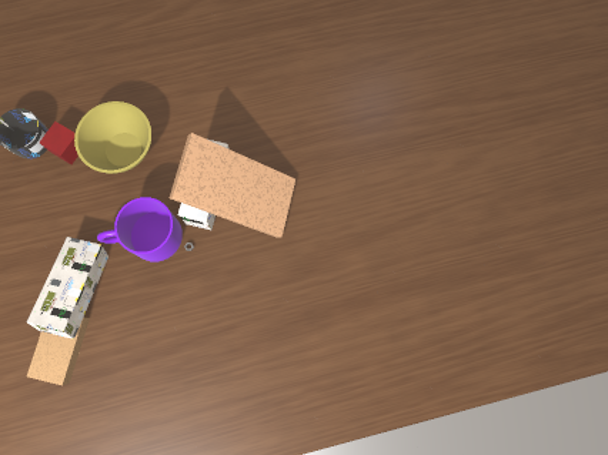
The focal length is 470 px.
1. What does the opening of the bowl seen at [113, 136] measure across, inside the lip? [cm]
11.4
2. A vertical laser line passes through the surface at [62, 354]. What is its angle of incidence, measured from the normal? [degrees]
1
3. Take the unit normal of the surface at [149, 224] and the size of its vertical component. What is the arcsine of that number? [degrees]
90
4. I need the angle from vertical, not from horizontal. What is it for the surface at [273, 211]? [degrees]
58
